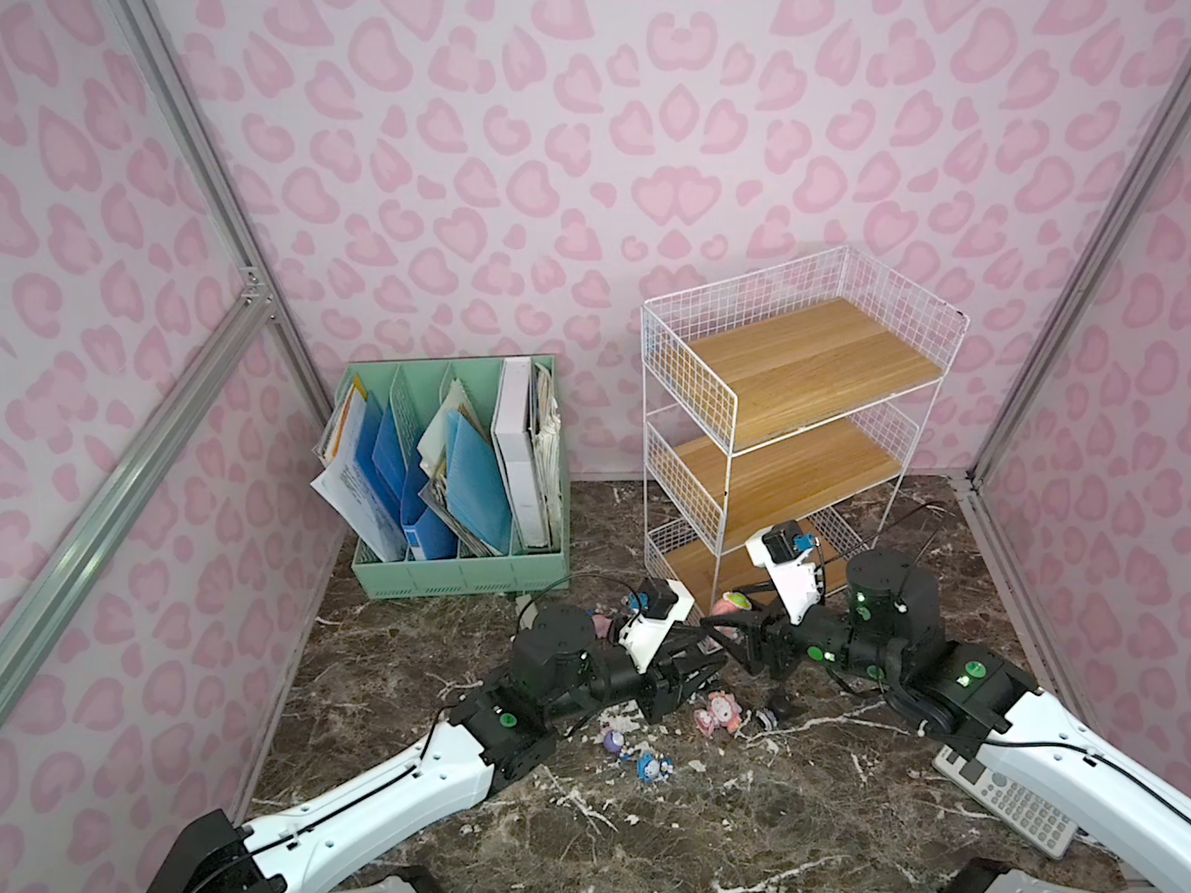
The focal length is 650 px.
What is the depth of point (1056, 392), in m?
1.057
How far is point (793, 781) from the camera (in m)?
0.872
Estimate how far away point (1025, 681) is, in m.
0.516
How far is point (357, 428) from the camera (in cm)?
98.8
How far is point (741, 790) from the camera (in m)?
0.868
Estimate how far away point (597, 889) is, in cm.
79.3
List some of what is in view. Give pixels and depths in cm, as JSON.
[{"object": "blue Doraemon figurine", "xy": [651, 768], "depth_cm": 85.9}, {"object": "mint green file organizer", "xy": [478, 573], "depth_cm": 103.1}, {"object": "papers and folders", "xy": [468, 488], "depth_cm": 95.7}, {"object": "aluminium frame profile", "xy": [91, 548], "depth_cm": 63.6}, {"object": "white calculator", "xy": [1001, 814], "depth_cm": 82.0}]
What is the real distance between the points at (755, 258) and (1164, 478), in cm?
62.3
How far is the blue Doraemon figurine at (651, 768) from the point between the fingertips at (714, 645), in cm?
24.7
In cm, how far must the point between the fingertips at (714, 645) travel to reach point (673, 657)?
8.2
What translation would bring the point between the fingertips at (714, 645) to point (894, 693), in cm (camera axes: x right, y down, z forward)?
13.1, 1.2, -16.5
